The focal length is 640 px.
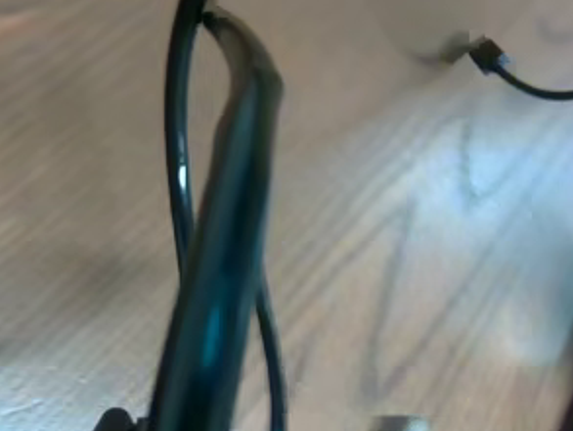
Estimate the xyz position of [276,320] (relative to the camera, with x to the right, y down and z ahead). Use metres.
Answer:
(-0.005, 0.046, 0.281)

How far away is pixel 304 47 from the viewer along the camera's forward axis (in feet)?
1.045

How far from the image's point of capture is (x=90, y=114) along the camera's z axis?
0.229 meters

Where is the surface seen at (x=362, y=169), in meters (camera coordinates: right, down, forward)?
(0.037, -0.023, 0.337)

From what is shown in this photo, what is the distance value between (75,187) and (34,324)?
0.168 ft

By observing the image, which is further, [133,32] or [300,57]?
[300,57]

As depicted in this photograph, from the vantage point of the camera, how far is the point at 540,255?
0.454m

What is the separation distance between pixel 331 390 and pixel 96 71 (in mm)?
176

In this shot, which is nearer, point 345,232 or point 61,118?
point 61,118

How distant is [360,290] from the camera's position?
32.3cm

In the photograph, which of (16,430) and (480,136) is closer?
(16,430)

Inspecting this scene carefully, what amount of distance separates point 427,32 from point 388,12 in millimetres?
36

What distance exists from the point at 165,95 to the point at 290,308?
110mm

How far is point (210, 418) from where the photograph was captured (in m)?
0.060

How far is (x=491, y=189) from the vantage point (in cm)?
42.3

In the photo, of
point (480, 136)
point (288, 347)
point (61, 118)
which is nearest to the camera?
point (61, 118)

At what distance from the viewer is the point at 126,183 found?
0.776 feet

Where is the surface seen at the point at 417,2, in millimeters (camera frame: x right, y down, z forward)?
(74, -125, 395)

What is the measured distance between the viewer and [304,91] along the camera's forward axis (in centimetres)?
31.4

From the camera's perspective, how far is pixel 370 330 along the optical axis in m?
0.325

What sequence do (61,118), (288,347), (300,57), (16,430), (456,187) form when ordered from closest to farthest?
(16,430)
(61,118)
(288,347)
(300,57)
(456,187)

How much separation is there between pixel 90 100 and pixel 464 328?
25.1cm
